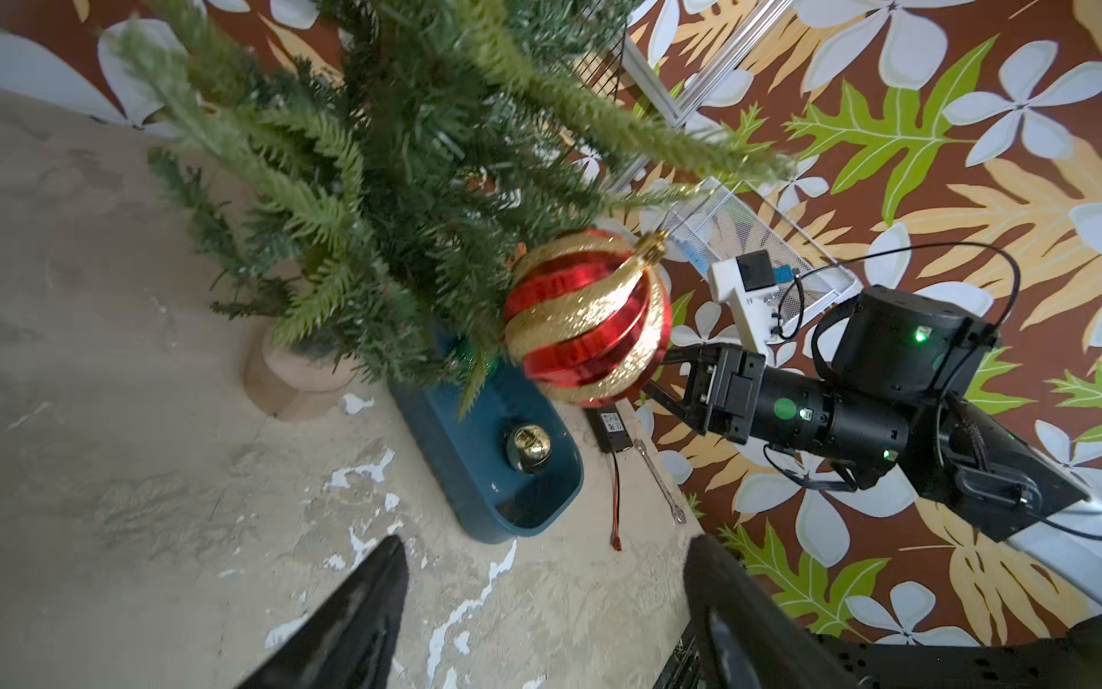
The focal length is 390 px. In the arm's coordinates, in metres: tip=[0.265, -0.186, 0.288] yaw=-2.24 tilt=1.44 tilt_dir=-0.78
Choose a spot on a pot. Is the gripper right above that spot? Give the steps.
Pot: at (291, 382)
Going straight down, the gripper lands: below the image
Gap right in the image ≈ -0.085 m
Gap up in the image ≈ 0.181 m
Image right, in the arm's axes = (cos(yaw), sin(yaw)) = (cos(-2.24), sin(-2.24)) = (-0.620, -0.784)
Image up, in the arm's axes = (-sin(yaw), cos(yaw)) = (0.784, -0.620)
Move = gap right * image right + gap up * image up = -0.085 * (-0.620, -0.784) + 0.181 * (0.784, -0.620) = (0.195, -0.046) m
New position = tip + move = (0.265, -0.186) + (0.195, -0.046) = (0.460, -0.232) m
Distance to move = sqrt(0.195^2 + (-0.046)^2) = 0.200 m
Lined up (within 0.02 m)? 0.200 >= 0.02, so no
